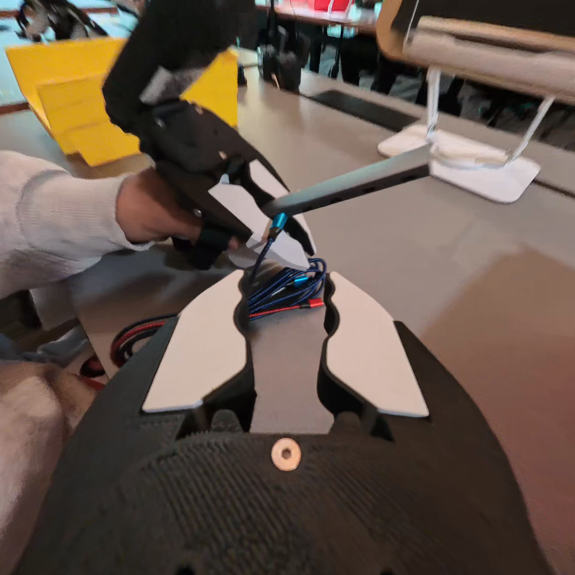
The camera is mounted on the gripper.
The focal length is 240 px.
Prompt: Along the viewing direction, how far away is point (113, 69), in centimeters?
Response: 14.5 cm.

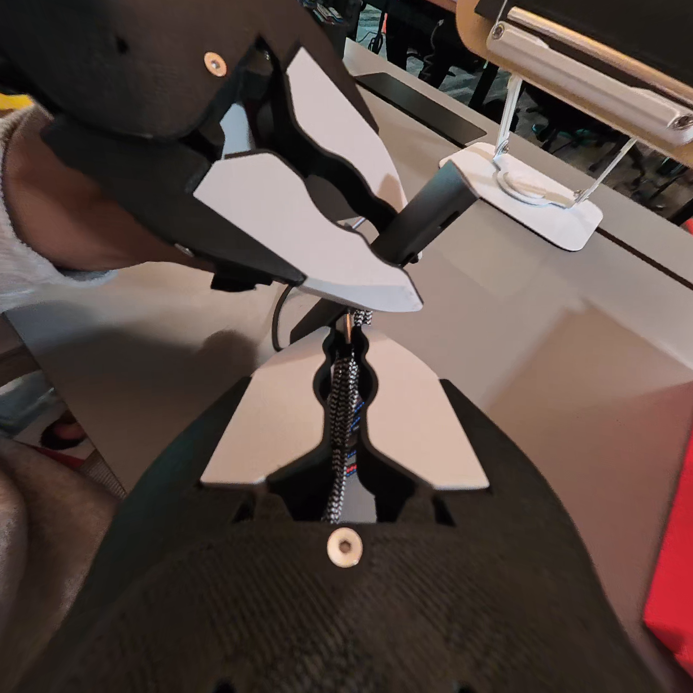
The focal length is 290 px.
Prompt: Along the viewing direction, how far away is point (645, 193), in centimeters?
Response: 242.8 cm.

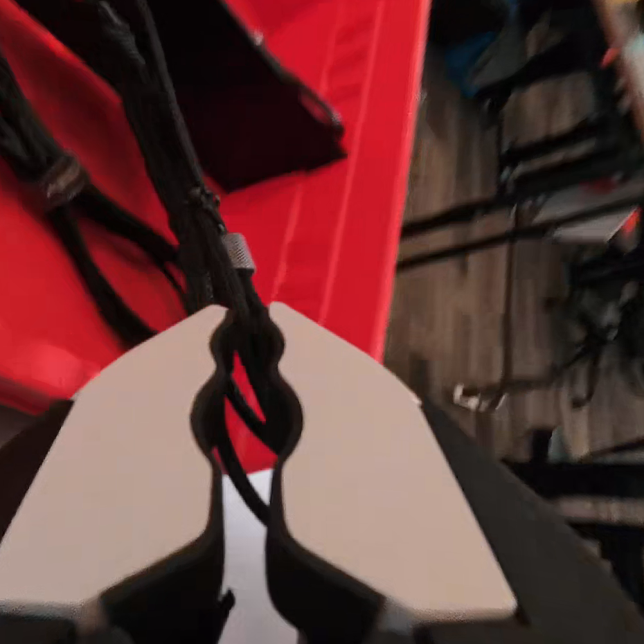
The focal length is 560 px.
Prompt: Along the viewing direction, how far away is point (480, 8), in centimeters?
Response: 242.7 cm.

